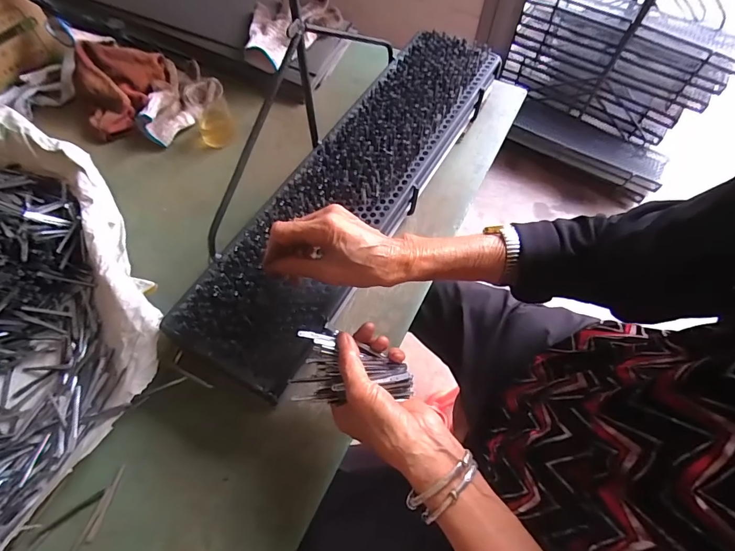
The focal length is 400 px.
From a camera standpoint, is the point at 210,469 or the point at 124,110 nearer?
the point at 210,469

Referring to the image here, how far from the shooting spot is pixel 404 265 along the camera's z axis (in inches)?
14.65

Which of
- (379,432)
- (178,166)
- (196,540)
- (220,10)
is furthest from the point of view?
(220,10)

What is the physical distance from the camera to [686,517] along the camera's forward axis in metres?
0.22

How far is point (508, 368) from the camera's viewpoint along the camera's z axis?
517 millimetres

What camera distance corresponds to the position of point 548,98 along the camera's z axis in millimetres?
1384

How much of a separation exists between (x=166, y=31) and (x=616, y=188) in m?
1.29

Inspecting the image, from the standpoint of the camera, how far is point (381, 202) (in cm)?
48.7

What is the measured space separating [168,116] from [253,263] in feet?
1.20

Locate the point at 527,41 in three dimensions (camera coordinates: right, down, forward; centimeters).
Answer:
(53.4, -78.2, 133.5)

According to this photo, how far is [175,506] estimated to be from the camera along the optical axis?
395 mm

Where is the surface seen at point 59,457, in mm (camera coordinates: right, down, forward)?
(-313, 185, 405)

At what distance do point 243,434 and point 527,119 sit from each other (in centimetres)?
136.6

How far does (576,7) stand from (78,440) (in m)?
1.56

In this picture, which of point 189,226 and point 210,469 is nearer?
point 210,469

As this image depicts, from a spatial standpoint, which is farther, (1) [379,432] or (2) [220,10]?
(2) [220,10]

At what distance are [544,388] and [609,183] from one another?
3.730ft

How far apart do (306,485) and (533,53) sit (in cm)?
149.0

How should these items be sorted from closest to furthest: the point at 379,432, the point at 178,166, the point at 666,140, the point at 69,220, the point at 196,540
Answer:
1. the point at 379,432
2. the point at 196,540
3. the point at 69,220
4. the point at 178,166
5. the point at 666,140

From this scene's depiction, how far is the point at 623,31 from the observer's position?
1.17 m

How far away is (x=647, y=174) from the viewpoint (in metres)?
1.25

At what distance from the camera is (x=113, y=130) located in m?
0.63

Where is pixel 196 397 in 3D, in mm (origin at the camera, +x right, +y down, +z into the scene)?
(-190, 135, 442)
